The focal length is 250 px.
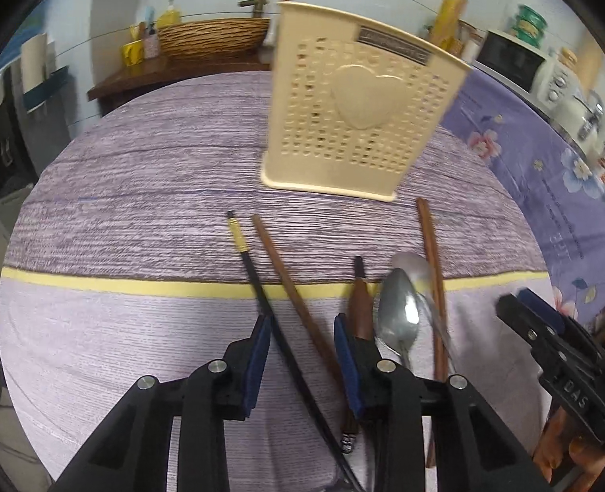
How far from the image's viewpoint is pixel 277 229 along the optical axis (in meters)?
0.18

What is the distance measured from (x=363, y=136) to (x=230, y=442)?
0.22m

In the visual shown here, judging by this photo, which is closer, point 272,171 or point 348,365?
point 348,365

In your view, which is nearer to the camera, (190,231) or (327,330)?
(327,330)

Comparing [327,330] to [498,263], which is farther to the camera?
[498,263]

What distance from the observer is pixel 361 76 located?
0.13 metres

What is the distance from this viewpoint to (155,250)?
0.502 feet

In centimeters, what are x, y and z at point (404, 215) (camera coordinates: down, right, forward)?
(-3.0, 9.9, 22.3)

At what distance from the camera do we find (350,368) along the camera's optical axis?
81 mm

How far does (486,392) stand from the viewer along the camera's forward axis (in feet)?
0.41

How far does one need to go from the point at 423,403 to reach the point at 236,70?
0.76 m

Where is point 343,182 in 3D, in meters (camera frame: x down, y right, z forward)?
(-0.057, 0.036, 0.211)

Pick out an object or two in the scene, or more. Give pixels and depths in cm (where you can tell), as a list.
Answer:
- wicker basin (214, 34)
- metal spoon (397, 314): 13.9 cm
- cream perforated holder (353, 110): 15.1 cm
- black chopstick (254, 278): 15.5 cm
- brown chopstick (282, 271): 15.8 cm
- brown-handled utensil (362, 305): 14.3 cm

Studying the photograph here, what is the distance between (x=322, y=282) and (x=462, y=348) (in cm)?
12.5

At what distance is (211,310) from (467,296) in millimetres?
207

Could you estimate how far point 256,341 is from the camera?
94 mm

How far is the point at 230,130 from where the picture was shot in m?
0.26

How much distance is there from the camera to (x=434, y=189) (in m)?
0.27
